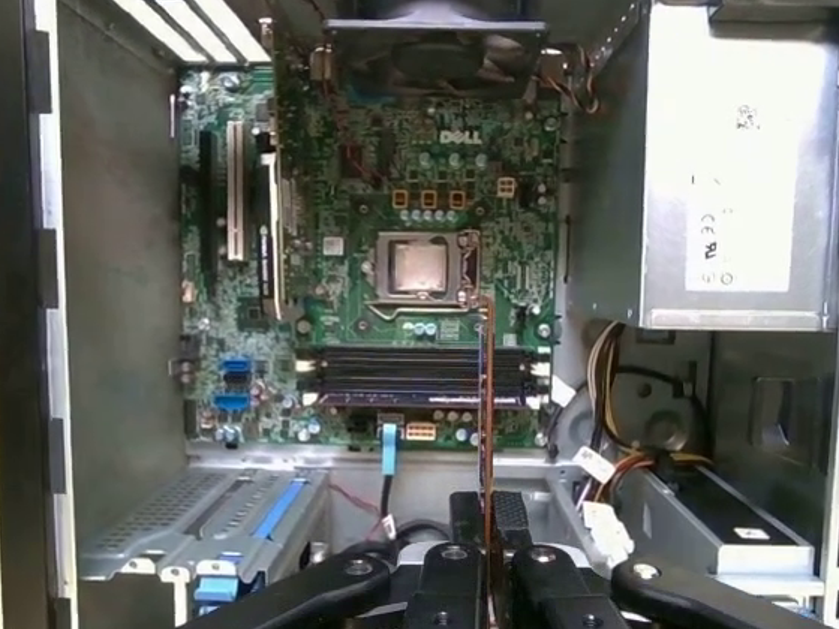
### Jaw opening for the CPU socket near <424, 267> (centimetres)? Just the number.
4.7

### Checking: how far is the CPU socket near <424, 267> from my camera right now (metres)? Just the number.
0.379

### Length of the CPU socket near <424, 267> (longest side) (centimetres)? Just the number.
6.6

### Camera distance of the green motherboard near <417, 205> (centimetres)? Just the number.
38.0

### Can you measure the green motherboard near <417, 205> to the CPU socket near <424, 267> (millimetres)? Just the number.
40

